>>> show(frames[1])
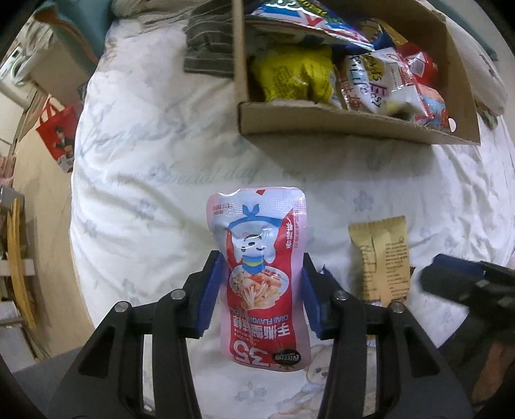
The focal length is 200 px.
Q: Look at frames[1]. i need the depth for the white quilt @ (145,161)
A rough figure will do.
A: About 7 in.
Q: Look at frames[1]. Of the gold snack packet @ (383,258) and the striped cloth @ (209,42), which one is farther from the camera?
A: The striped cloth.
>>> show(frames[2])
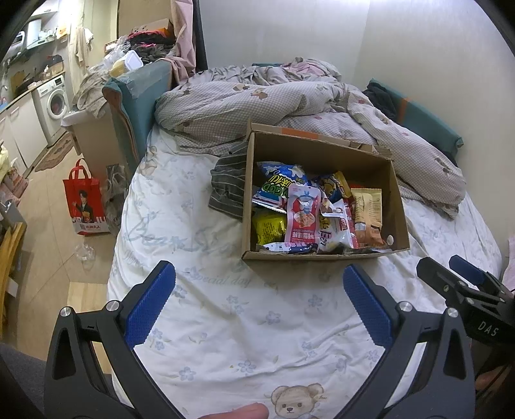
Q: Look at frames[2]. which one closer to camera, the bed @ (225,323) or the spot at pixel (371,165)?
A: The bed @ (225,323).
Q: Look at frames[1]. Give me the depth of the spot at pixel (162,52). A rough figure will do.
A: About 8 in.
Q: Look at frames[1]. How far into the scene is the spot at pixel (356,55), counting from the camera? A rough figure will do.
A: About 5 in.
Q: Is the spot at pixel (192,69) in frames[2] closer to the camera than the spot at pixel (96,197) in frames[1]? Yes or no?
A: No.
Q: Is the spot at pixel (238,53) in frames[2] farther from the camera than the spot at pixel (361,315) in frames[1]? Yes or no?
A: Yes.
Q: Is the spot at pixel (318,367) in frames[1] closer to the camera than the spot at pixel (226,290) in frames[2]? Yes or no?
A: Yes.
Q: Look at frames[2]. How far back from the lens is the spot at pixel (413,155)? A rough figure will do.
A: About 18 in.
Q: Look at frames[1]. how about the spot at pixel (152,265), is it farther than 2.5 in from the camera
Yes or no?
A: Yes.
